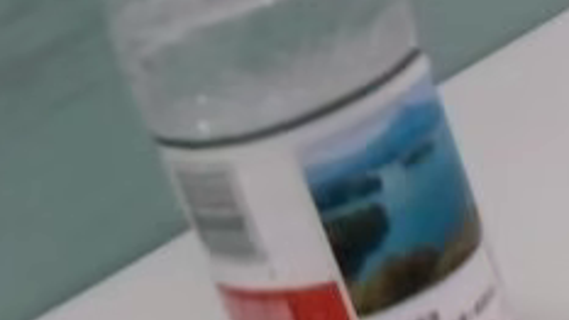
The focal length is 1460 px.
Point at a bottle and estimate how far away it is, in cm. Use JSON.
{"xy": [262, 30], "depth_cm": 30.1}
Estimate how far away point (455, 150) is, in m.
0.325
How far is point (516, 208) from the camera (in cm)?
55.0
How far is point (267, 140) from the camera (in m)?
0.306
